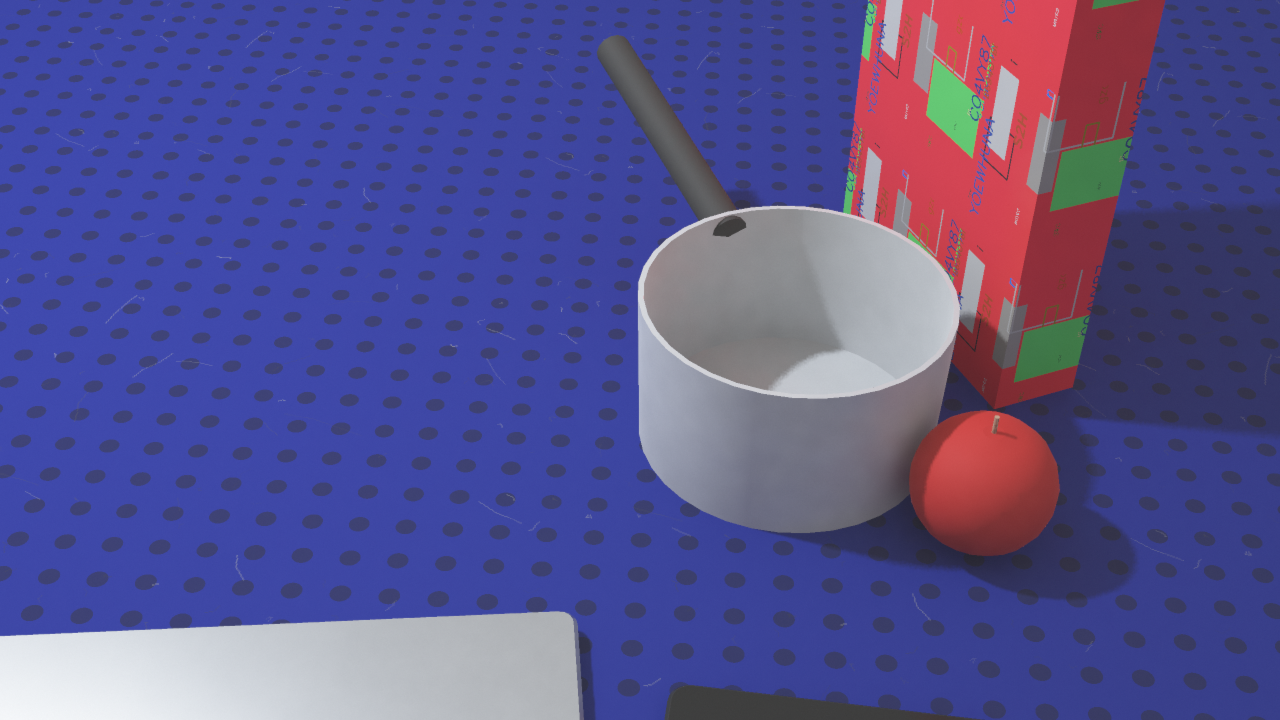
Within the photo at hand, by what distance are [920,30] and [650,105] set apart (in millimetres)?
167

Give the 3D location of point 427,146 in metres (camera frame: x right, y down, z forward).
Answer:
(-0.149, -0.150, 1.166)

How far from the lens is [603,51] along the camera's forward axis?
1.03 meters

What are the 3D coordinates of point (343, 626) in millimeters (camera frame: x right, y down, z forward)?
(-143, 129, 802)

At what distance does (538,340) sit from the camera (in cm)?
99.7

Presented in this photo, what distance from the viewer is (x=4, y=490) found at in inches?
34.94

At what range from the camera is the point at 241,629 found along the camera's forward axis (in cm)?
79.9

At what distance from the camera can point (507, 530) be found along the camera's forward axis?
87.2 cm

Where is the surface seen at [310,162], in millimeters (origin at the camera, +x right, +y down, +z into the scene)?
(-228, -136, 1146)

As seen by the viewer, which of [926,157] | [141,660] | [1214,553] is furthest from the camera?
[926,157]

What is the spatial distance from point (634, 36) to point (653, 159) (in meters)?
0.18

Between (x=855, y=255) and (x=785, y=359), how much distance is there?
7.7 centimetres

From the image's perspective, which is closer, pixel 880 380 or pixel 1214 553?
pixel 1214 553

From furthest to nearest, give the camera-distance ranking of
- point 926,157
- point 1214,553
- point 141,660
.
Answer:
point 926,157 > point 1214,553 > point 141,660

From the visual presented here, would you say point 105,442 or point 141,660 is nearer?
point 141,660

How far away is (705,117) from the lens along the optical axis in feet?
3.95

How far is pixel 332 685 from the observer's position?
77.3 cm

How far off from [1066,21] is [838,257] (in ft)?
0.67

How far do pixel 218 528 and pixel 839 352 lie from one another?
0.37 metres

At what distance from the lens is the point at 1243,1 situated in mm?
1366

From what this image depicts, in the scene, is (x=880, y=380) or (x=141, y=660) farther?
(x=880, y=380)

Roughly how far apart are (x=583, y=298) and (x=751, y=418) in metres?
0.23

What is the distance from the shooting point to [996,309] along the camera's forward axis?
92.7cm
